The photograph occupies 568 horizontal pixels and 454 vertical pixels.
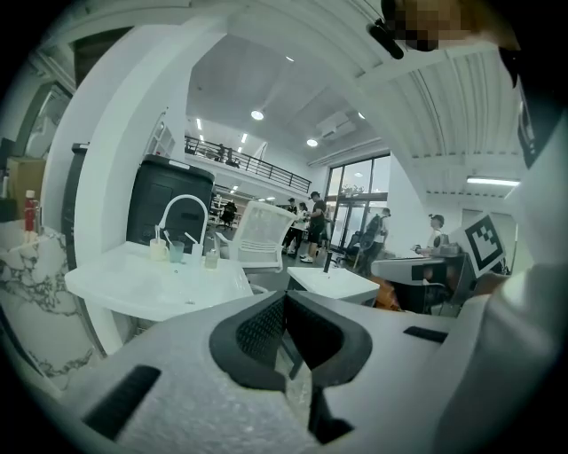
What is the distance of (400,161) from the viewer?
184.0 centimetres

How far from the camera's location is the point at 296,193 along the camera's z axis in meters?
6.697

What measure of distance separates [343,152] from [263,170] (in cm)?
394.9

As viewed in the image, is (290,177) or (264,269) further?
(290,177)

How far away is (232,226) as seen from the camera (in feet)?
18.020

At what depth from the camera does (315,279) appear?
886mm

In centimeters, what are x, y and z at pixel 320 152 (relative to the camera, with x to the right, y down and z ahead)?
(193.6, -389.4, 642.8)

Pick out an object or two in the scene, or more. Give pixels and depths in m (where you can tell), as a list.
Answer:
- white arched faucet (205,219): 0.622 m
- cream cup (157,248)
- teal cup (176,253): 0.569 m

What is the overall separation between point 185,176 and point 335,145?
6870mm

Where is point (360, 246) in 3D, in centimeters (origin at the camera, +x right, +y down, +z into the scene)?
(230.6, 65.5, 368.1)

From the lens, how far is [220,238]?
0.968 meters

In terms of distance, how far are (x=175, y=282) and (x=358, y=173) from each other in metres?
6.925

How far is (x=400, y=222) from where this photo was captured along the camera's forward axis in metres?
3.474

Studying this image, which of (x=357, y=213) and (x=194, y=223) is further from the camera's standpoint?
(x=357, y=213)

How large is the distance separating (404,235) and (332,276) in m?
4.033

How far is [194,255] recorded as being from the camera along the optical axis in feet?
2.003

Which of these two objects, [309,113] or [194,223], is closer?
[194,223]

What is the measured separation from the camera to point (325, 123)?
4.614 meters
